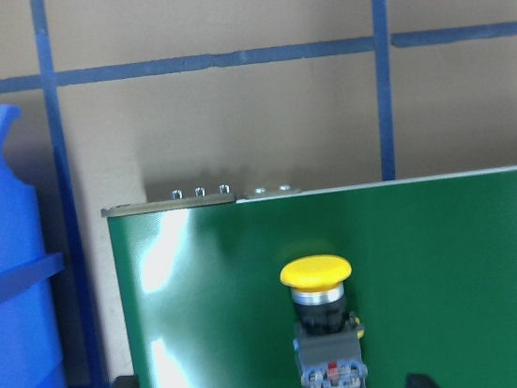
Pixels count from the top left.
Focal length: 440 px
Input: Give me the fingertip distance to the yellow-capped button.
Output: Approximately 101 mm.
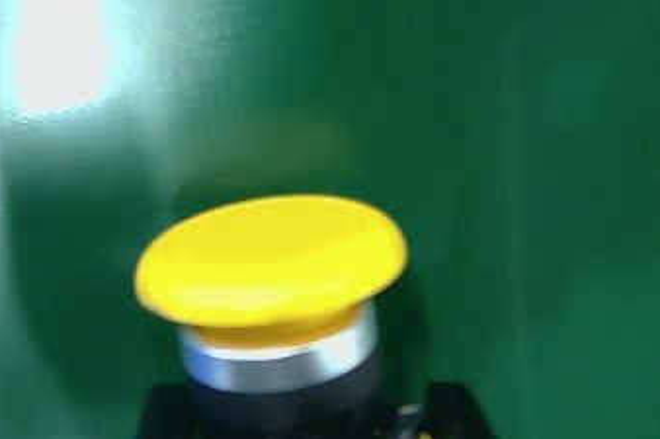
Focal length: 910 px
Input: Give me the fingertip distance to the yellow-capped button.
Output: Approximately 44 mm.
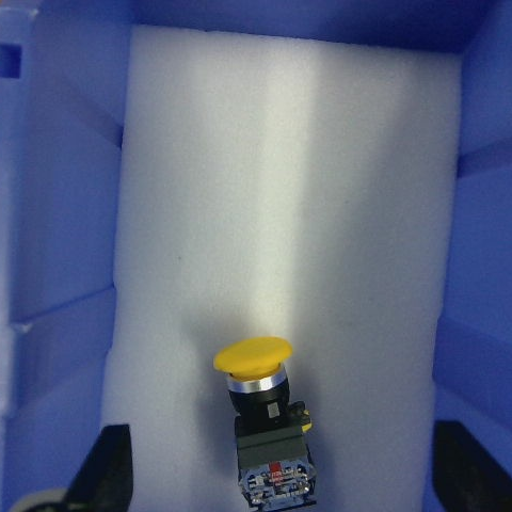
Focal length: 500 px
Input: Give me the fingertip distance to the yellow-capped button.
Output: Approximately 75 mm.
